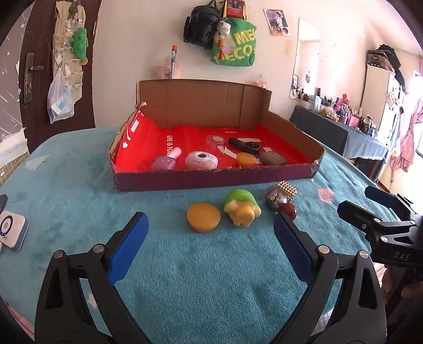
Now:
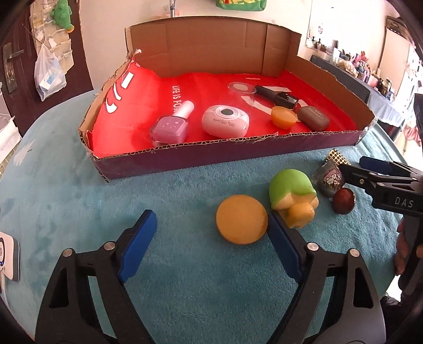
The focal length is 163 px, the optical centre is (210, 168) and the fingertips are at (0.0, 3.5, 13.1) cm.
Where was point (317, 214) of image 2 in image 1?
[264, 221]
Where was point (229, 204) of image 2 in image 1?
[195, 207]
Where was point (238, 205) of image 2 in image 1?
[201, 208]
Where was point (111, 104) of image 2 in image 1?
[124, 142]
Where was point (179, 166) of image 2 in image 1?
[167, 188]
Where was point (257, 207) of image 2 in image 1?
[213, 210]
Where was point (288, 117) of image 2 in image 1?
[248, 160]
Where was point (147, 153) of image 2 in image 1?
[150, 174]
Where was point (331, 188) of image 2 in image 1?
[275, 203]
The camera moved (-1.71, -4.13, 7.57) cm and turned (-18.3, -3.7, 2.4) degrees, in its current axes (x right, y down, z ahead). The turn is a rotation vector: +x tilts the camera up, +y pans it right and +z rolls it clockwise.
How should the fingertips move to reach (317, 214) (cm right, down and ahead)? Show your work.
In image 1: (264, 221)
Lens distortion: large, but it mostly cancels out here
Corrected for the turn = (264, 221) rotated by (18.3, 3.7, -2.4) degrees = (274, 165)
Shift in y = 165 - 214 = -49 px
Pixels from centre = 165 - 168 = -3 px
Depth = (focal length × move down - pixels from centre × move ahead) / shift = (163 × (-4.13) - (-3) × 7.57) / (-49) = (-673.19 - (-22.71)) / (-49) = -650.48 / (-49) = 13.3 cm
Right of the camera ≈ 10.8 cm
Down from the camera ≈ 4.6 cm
From the fingertips = (right, down, depth) - fingertips = (10.8, 4.6, 13.3) - (0.0, 3.5, 13.1) = (10.8, 1.1, 0.2) cm
Between the fingers? no
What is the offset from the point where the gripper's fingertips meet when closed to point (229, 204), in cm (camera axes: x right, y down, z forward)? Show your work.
In image 1: (195, 207)
Lens distortion: small
Corrected for the turn = (195, 207) rotated by (18.3, 3.7, -2.4) degrees = (206, 154)
Shift in y = 154 - 204 = -50 px
Pixels from centre = 154 - 168 = -14 px
Depth = (focal length × move down - pixels from centre × move ahead) / shift = (163 × (-4.13) - (-14) × 7.57) / (-50) = (-673.19 - (-105.98)) / (-50) = -567.21 / (-50) = 11.3 cm
Right of the camera = (x - centre x) × depth / focal length = (229 - 210) × 11.3 / 163 = 1.3 cm
Down from the camera = (y - centre y) × depth / focal length = (204 - 168) × 11.3 / 163 = 2.5 cm
From the fingertips = (right, down, depth) - fingertips = (1.3, 2.5, 11.3) - (0.0, 3.5, 13.1) = (1.3, -1.0, -1.8) cm
Between the fingers? maybe
